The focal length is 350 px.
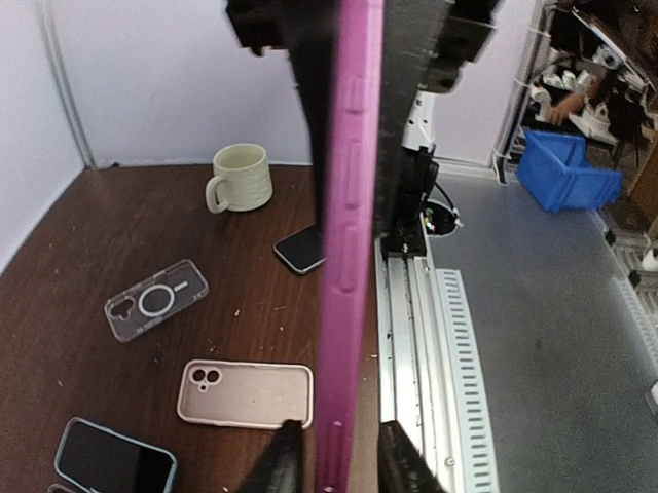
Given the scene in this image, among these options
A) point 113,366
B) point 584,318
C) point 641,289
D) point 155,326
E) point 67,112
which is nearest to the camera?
point 113,366

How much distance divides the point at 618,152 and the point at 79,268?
13.250ft

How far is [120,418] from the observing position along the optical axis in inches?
12.63

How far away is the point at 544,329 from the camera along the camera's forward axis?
1.416 feet

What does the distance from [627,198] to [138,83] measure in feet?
10.857

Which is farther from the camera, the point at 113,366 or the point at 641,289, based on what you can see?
the point at 641,289

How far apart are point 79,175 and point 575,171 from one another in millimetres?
1099

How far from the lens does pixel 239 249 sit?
1.702ft

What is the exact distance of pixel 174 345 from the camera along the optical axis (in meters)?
0.397

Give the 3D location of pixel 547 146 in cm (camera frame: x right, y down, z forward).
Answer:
(46.7, -24.7, 65.1)

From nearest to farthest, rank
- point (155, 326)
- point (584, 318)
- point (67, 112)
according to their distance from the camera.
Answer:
point (155, 326), point (584, 318), point (67, 112)

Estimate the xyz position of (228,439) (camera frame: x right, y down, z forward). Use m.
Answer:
(-0.118, 0.195, 0.324)

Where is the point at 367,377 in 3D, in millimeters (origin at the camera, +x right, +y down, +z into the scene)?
(34, 140, 384)

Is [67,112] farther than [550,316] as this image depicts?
Yes

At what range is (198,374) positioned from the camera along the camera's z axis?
1.217ft

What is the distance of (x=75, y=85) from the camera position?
1.943ft

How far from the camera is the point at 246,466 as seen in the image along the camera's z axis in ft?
0.998

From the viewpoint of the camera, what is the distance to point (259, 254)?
512 millimetres

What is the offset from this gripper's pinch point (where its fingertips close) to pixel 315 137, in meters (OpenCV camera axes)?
(-0.008, -0.088, 0.004)

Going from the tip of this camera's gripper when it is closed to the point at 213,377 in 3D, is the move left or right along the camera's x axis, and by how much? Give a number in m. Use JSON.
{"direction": "left", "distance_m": 0.147}

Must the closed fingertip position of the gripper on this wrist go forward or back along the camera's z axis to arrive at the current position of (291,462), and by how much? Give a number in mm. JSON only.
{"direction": "back", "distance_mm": 26}

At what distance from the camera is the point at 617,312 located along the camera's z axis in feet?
1.478

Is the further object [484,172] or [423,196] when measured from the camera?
[484,172]

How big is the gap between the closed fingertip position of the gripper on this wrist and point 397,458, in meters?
0.028

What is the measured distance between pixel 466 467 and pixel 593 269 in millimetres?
444

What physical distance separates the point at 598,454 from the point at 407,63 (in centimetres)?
47.7

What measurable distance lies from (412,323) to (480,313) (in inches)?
3.96
